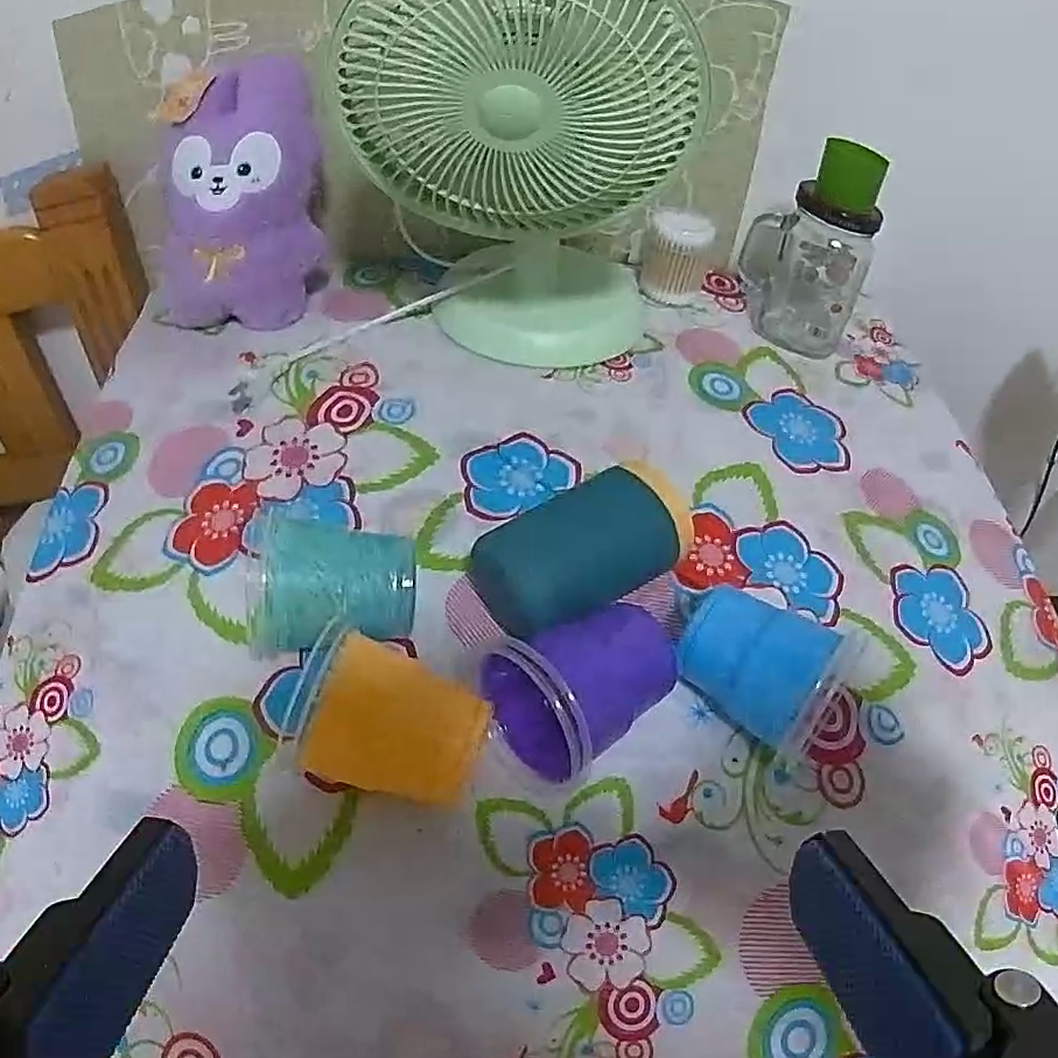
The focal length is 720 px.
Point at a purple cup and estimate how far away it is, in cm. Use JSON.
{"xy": [581, 687], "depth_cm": 29.6}
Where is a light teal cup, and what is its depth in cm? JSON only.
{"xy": [333, 581], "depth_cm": 33.5}
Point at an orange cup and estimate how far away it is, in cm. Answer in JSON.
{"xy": [391, 722], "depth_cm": 29.5}
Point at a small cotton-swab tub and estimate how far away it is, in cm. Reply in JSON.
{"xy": [674, 254], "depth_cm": 53.4}
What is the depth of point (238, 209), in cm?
45.5
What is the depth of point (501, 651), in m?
0.305
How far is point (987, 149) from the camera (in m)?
0.471
